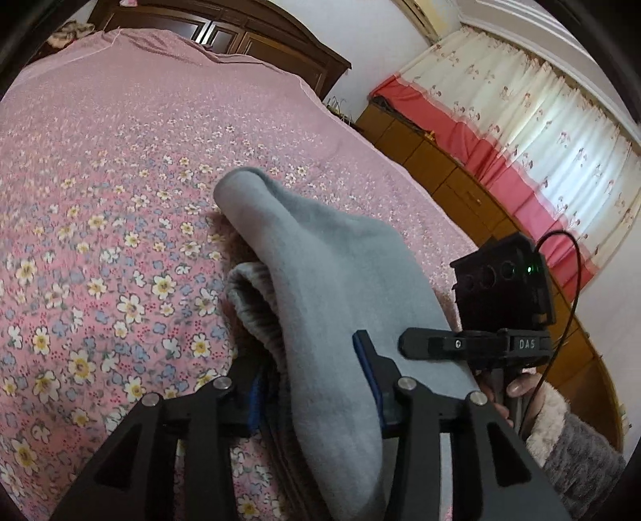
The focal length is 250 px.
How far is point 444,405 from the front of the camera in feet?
0.216

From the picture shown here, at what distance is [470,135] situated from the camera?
1488 mm

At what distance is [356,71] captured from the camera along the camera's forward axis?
169.2cm

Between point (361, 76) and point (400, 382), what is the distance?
2.603 m

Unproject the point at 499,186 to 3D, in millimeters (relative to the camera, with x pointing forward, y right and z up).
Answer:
(1433, 1514, 693)

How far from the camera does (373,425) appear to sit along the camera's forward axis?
0.069 metres

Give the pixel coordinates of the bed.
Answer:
[119, 200]

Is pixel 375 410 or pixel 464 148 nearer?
pixel 375 410

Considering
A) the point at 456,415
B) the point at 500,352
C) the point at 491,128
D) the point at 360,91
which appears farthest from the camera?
the point at 360,91

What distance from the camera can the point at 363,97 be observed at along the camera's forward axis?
77.38 inches

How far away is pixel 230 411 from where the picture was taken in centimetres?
6.6

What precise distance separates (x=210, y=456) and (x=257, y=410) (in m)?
0.025

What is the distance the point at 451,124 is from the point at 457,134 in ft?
0.504

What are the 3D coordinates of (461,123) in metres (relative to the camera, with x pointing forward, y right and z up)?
(1.515, 1.309, 1.291)

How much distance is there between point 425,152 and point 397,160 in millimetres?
267

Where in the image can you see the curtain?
(521,140)

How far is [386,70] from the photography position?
69.06 inches

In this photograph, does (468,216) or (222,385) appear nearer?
(222,385)

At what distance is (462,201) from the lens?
4.907ft
